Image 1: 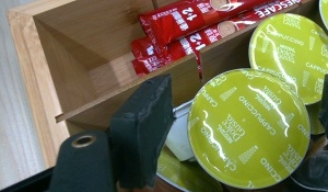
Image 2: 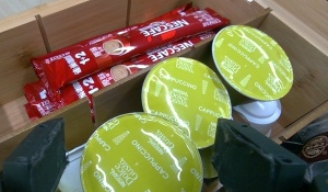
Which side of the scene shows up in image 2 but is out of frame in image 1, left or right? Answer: right
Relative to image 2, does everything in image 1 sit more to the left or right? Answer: right
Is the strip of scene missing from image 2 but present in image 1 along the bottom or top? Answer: bottom
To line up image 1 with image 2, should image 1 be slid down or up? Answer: down
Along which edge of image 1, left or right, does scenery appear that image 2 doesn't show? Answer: left
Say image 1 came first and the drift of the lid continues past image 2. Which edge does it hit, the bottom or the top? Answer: the bottom
